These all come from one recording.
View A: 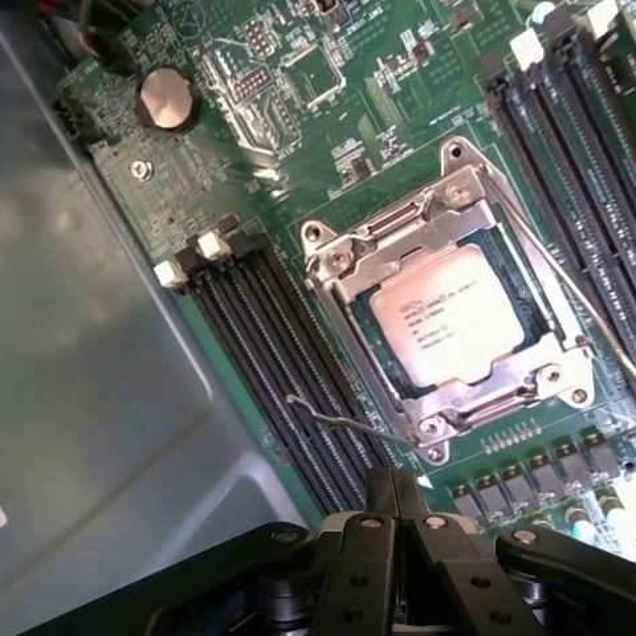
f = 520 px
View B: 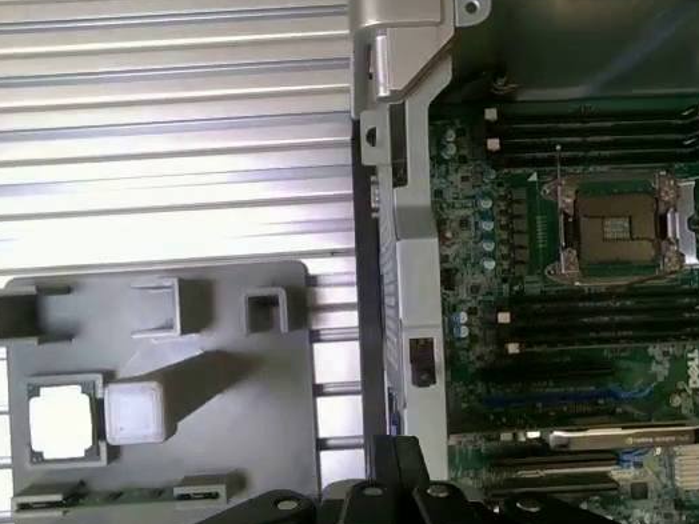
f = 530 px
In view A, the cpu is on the right.
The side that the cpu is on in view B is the left.
